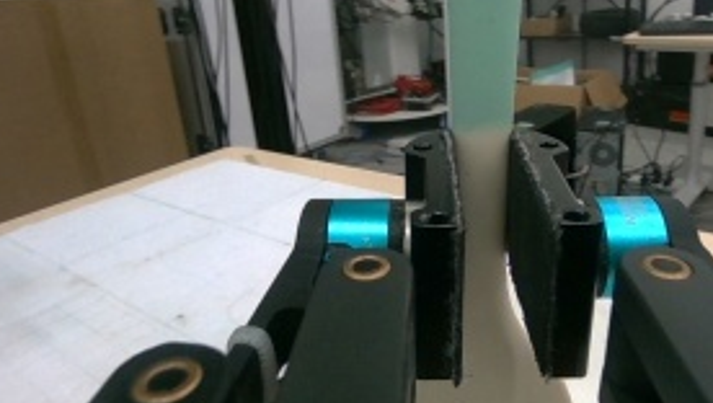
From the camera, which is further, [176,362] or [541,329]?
[541,329]

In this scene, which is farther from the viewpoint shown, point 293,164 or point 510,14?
point 293,164

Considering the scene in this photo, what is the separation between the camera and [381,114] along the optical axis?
9.840ft

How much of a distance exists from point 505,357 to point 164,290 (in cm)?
39.2

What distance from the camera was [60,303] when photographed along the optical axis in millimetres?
462

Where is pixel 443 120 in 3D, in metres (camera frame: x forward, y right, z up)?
(2.987, 0.470, 0.440)

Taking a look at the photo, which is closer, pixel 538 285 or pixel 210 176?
pixel 538 285

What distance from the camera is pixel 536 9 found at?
3.196 metres

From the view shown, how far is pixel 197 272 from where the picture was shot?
47.9 centimetres

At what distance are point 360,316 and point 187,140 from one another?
2.364m

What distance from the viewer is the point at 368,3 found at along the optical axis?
2890 millimetres

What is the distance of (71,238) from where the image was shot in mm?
580

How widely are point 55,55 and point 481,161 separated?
196.7cm

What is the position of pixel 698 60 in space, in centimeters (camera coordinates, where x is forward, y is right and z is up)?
(165.6, 109.8, 44.9)

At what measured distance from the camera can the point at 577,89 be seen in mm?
2417

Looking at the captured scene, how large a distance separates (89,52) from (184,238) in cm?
155.3

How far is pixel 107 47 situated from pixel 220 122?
0.655 meters

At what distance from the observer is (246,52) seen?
1.516 meters

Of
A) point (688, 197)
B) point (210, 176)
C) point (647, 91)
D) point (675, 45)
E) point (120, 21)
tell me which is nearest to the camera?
point (210, 176)

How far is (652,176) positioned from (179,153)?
69.96 inches

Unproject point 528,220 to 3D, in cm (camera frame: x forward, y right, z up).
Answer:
(8.7, 2.7, -0.3)

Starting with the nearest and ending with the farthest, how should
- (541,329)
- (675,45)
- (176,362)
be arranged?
(176,362)
(541,329)
(675,45)

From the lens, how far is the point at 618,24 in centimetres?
268.5
